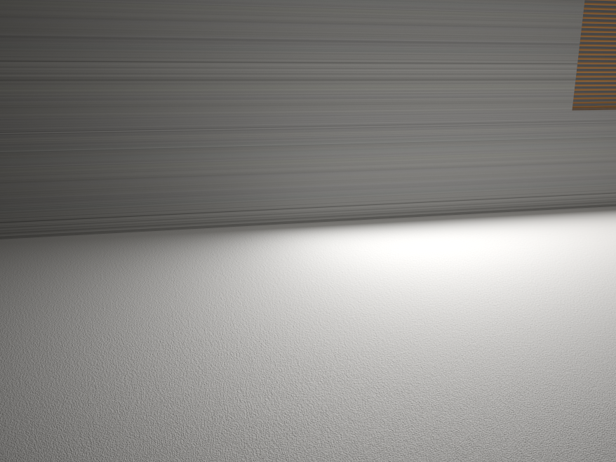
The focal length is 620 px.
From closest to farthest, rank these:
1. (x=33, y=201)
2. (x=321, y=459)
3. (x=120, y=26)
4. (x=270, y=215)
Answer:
(x=321, y=459), (x=120, y=26), (x=33, y=201), (x=270, y=215)

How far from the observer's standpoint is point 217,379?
7.13 feet

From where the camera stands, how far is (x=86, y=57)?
3.22m

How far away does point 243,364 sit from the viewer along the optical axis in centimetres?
227

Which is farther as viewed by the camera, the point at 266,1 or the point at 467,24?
the point at 467,24

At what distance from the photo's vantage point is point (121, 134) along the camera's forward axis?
339cm

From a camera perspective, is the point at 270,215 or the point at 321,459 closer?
the point at 321,459

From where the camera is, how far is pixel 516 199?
4.05 m

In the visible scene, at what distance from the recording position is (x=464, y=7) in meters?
3.56

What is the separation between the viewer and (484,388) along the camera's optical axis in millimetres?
2142

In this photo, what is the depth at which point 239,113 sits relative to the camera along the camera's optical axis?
137 inches

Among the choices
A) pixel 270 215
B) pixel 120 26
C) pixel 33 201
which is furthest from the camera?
pixel 270 215

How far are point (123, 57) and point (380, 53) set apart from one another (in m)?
1.45

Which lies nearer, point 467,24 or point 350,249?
point 350,249

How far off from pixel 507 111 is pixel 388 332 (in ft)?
6.54

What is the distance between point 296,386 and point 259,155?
1757 mm

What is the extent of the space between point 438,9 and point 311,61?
816 mm

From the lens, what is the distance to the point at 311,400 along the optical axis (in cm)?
207

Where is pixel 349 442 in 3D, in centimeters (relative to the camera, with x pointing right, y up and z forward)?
(12, -61, 187)

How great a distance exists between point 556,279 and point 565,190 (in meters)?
1.30

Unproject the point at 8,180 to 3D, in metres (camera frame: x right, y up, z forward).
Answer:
(-1.61, 0.28, 3.35)

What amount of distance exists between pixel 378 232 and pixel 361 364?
1464mm

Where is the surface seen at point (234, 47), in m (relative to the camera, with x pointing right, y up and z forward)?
(-0.41, 1.02, 3.36)
